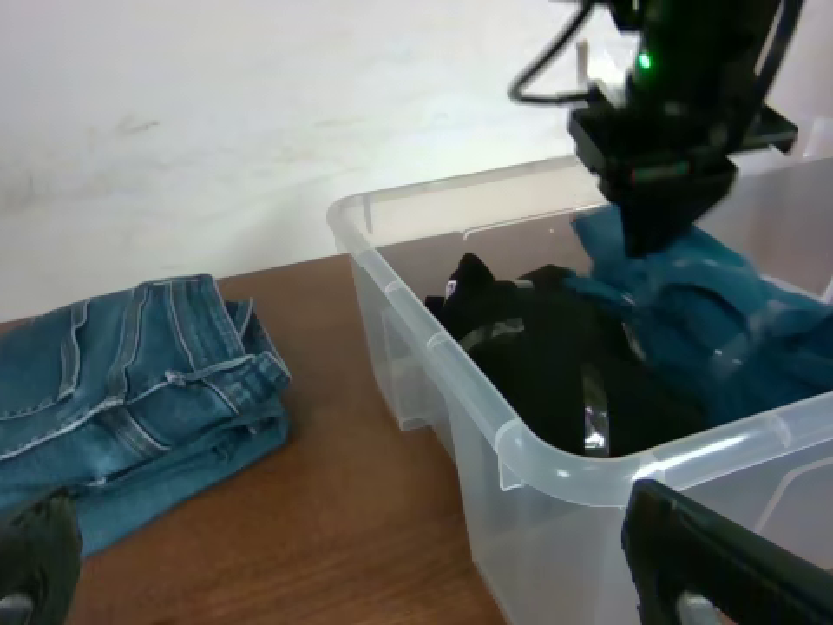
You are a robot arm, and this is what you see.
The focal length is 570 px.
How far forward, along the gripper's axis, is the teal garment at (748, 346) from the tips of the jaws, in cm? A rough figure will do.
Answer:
Approx. 18 cm.
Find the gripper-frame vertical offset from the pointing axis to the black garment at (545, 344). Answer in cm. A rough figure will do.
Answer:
8 cm down.
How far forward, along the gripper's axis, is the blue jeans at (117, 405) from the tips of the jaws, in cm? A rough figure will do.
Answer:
Approx. 19 cm.
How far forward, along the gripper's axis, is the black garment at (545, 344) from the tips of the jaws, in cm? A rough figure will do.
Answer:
Approx. 21 cm.
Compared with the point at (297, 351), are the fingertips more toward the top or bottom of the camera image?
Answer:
Bottom.
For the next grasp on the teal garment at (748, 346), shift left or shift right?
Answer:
Right.
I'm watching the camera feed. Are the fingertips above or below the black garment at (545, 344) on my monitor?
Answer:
Below.
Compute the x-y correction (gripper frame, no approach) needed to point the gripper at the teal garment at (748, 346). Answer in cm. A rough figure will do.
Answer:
20 cm to the right and 7 cm down.
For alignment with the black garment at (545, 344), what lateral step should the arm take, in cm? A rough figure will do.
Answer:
11 cm to the right.
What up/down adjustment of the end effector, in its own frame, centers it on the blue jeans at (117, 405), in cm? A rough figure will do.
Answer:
11 cm down.
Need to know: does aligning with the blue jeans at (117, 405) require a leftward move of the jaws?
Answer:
Yes.
